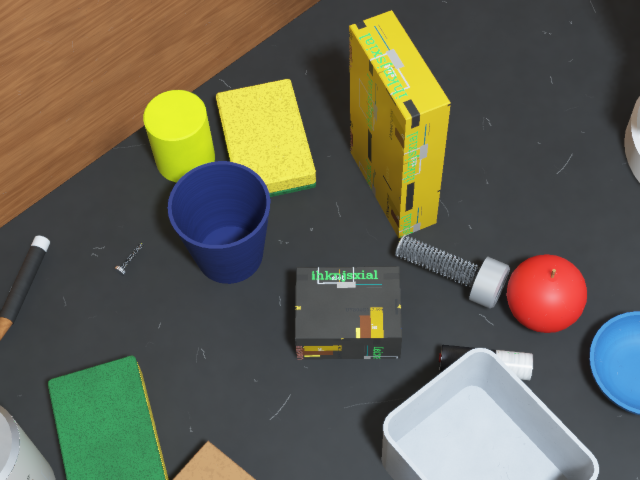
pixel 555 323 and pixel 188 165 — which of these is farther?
pixel 188 165

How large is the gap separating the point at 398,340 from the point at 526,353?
0.332 feet

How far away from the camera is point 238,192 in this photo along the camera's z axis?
88.6cm

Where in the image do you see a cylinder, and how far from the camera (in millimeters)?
(178, 133), 896 millimeters

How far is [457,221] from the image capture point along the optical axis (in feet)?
3.028

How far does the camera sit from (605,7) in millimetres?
1035

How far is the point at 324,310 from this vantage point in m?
0.839

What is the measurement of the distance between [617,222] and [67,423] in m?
0.477

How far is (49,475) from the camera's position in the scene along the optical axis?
2.617 feet

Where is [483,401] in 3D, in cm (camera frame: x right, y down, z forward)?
(12.6, 12.5, 83.9)

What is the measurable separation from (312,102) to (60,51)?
369mm

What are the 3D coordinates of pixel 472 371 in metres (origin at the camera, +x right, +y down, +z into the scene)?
(0.115, 0.099, 0.820)

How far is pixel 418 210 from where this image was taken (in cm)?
88.9

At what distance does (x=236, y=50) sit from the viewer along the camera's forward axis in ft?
4.762

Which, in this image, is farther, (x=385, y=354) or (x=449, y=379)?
(x=385, y=354)

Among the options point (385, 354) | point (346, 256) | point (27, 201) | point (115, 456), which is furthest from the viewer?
point (27, 201)

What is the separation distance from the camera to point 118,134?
1.390 m

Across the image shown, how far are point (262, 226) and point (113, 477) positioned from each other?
0.216m

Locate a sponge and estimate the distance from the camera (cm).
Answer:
(268,135), 94.3 cm
